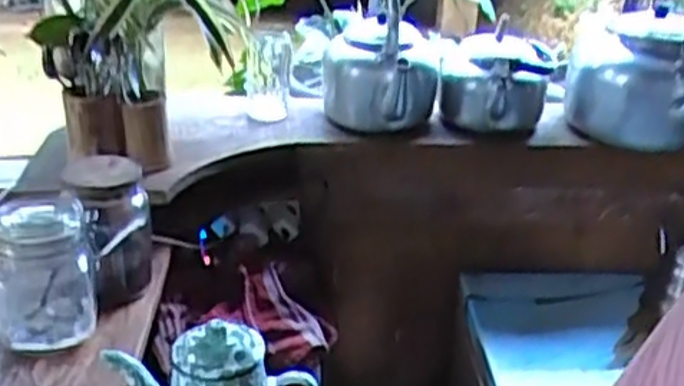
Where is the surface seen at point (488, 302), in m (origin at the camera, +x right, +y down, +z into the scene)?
(0.233, 0.173, 1.362)

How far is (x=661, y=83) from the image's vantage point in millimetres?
1273

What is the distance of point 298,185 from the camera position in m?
1.327

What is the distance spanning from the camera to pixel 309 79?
2.810 meters

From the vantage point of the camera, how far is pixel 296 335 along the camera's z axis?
3.794 ft

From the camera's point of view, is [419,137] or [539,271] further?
[539,271]

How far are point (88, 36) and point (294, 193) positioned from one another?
15.71 inches

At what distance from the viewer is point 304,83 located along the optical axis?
2825 millimetres

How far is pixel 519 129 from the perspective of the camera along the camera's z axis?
1362mm

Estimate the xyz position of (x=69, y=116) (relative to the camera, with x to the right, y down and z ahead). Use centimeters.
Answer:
(-34.5, -9.6, 110.2)

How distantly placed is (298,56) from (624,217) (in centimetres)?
149.0

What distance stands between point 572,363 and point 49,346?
70.3cm

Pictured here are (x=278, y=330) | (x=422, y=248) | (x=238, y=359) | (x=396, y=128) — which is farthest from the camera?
(x=422, y=248)

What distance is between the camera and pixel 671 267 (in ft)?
4.305

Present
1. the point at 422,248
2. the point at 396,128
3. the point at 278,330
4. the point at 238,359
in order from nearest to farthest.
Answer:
the point at 238,359
the point at 278,330
the point at 396,128
the point at 422,248

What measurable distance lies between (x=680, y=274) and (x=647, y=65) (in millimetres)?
325

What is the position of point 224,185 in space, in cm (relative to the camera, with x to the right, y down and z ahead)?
(-17.0, -1.0, 125.0)

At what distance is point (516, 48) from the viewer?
53.92 inches

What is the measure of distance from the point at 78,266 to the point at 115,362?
12.0cm

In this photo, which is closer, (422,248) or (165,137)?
(165,137)

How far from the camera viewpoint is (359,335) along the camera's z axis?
1.506 metres

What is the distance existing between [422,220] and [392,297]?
0.161 meters

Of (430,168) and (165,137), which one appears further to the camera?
(430,168)
